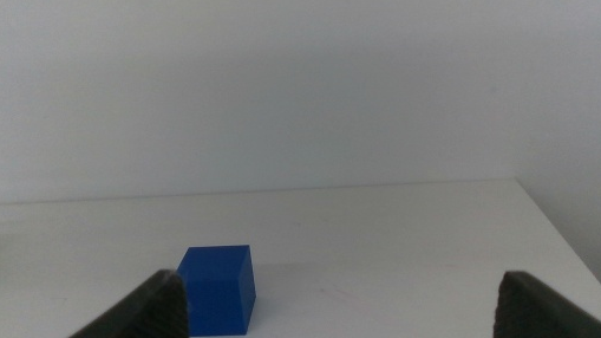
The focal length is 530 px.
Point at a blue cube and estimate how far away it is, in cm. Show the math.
Location: (217, 288)
Endpoints: (215, 246), (219, 335)
Span in the image = √((219 − 215)² + (335 − 246)²) = 89 px
Physical span ≈ 7.0 cm
Distance = focal length × physical span ÷ span in the image = 530 × 7.0 ÷ 89 = 41.7 cm
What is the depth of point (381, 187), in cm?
67.0
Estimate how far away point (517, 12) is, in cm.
59.1
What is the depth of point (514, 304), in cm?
10.8
